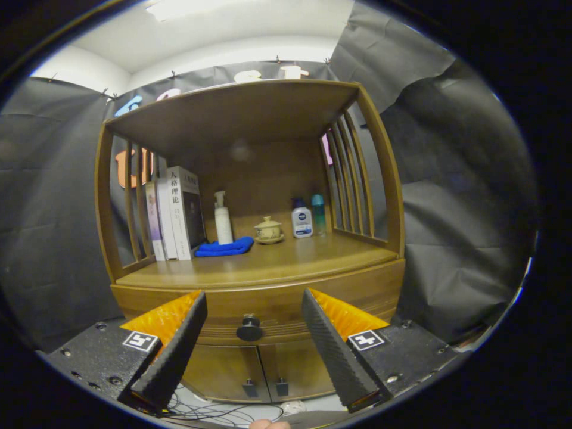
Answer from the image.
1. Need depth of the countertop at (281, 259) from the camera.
The range from the camera to the countertop at (281, 259) is 38.2 cm.
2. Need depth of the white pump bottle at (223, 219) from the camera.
The range from the camera to the white pump bottle at (223, 219) is 55.1 cm.
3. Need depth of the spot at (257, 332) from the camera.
The range from the camera to the spot at (257, 332) is 21.8 cm.
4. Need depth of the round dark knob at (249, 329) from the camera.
The range from the camera to the round dark knob at (249, 329) is 21.7 cm.
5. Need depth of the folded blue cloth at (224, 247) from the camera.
The range from the camera to the folded blue cloth at (224, 247) is 45.6 cm.
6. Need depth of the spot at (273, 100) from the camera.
The range from the camera to the spot at (273, 100) is 34.8 cm.
